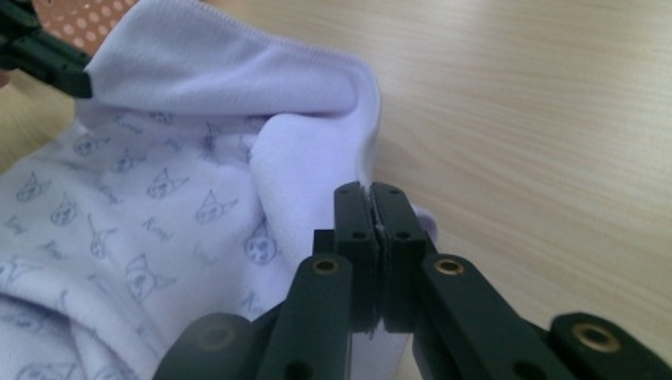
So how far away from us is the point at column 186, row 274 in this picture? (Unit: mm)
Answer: 190
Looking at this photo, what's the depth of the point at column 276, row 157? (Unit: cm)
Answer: 18.7
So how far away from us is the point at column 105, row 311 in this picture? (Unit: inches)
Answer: 6.4
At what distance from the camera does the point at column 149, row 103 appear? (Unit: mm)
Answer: 221
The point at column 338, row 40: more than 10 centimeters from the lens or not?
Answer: Yep
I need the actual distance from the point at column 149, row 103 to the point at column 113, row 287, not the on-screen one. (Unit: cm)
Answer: 11.4
